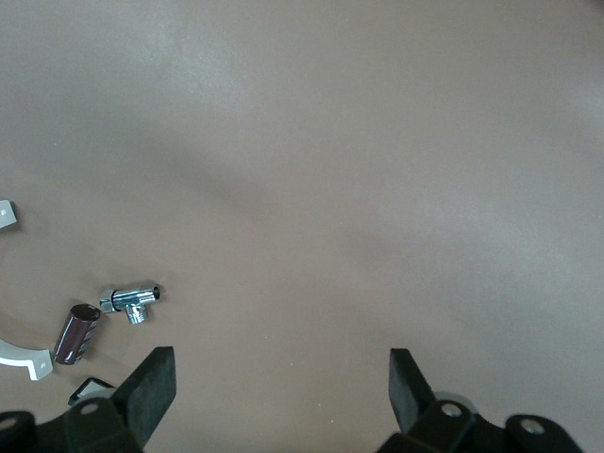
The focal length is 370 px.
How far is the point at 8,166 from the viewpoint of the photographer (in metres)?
0.380

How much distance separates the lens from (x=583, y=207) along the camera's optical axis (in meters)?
0.358

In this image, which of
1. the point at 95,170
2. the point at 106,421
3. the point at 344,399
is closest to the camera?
the point at 106,421

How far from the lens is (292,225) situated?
0.377m

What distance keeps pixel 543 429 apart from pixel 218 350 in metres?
0.362

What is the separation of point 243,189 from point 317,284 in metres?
0.126

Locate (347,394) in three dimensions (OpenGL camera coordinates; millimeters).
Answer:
(48, -185, -410)

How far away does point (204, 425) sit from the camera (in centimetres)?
42.7

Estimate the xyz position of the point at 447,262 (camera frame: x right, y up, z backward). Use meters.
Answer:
(0.147, -0.033, -0.376)

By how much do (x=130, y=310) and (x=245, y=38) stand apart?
0.984ft

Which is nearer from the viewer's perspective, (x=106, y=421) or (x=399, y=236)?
(x=106, y=421)

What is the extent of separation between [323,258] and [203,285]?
0.133m

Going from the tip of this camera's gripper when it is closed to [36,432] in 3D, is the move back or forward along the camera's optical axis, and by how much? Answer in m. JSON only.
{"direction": "back", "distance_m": 0.064}

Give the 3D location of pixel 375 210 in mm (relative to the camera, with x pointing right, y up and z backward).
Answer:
(71, 20, -370)

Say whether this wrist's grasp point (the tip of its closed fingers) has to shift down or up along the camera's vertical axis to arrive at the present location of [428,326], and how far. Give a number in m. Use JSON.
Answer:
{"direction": "down", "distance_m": 0.040}

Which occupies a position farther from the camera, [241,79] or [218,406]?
[218,406]

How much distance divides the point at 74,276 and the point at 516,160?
47.8 cm

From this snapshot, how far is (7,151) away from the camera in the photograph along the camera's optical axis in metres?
0.377

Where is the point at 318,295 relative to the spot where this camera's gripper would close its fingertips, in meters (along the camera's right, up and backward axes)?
(0.025, -0.007, -0.226)

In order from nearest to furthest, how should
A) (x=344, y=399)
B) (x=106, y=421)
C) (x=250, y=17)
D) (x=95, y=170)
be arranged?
(x=106, y=421)
(x=250, y=17)
(x=95, y=170)
(x=344, y=399)

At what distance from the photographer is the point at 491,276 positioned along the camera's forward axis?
37.6 cm

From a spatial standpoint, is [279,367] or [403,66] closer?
[403,66]

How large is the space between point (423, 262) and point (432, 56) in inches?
7.87

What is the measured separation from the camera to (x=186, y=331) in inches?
15.97

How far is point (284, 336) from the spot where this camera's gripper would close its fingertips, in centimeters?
24.3

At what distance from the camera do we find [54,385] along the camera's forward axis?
42.7 centimetres

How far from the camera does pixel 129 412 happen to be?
4.48 inches
